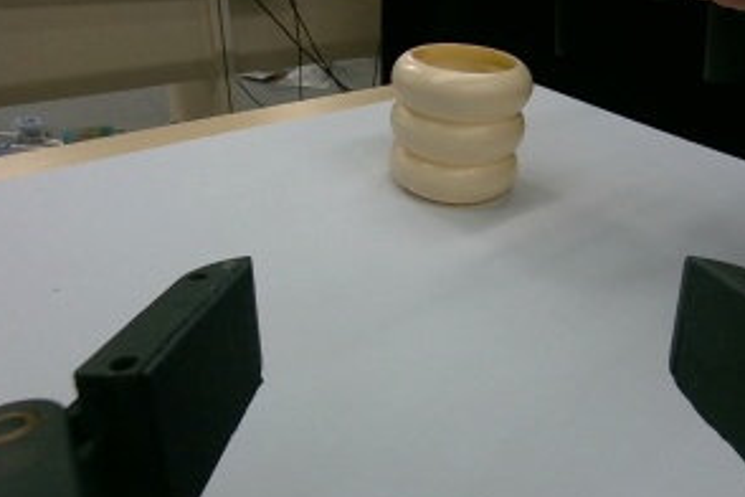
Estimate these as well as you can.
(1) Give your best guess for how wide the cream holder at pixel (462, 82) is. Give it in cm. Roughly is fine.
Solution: ~10 cm
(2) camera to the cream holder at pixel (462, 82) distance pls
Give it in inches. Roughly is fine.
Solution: ~14 in
